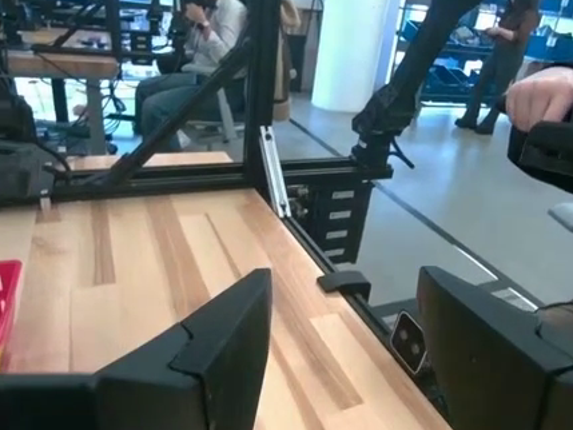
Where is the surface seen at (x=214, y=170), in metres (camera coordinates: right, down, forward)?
(-0.123, -0.077, 0.752)

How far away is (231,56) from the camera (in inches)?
24.90

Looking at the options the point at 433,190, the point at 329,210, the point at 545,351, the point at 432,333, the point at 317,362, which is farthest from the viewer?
the point at 433,190

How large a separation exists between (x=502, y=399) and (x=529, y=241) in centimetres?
283.0

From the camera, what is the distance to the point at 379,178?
2.728ft

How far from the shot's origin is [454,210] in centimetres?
281.9

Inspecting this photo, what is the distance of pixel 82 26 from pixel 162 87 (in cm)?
46.4

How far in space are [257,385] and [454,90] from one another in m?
5.10

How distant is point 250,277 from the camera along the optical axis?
100mm

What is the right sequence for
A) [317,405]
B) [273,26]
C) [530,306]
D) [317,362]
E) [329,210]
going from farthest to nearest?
1. [530,306]
2. [329,210]
3. [273,26]
4. [317,362]
5. [317,405]

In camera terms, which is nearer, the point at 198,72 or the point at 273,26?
the point at 273,26

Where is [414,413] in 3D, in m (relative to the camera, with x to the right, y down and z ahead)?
(0.106, 0.164, 0.352)

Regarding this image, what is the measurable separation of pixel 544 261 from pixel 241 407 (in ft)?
8.73

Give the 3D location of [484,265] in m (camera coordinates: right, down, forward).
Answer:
(1.045, 0.265, 2.226)

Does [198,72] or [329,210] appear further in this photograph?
[198,72]

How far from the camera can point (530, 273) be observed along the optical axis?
218.1 cm

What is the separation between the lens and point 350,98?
4287mm

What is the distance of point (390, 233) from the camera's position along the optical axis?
96.72 inches

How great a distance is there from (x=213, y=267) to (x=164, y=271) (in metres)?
0.06

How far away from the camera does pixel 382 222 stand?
2.57 metres

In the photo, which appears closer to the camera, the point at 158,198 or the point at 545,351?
the point at 545,351

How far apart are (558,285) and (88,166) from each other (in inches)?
87.37

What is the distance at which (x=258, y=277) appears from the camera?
99 millimetres
